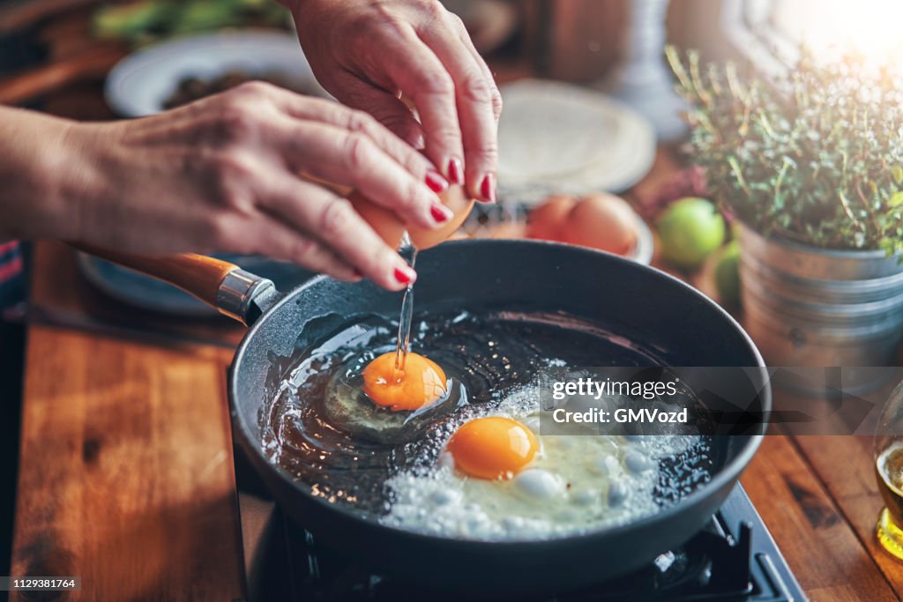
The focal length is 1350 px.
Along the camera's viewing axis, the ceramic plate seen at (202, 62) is 1352 mm out.
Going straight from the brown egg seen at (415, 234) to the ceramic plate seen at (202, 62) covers 693 mm.
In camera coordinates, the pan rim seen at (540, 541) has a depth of 642 mm.
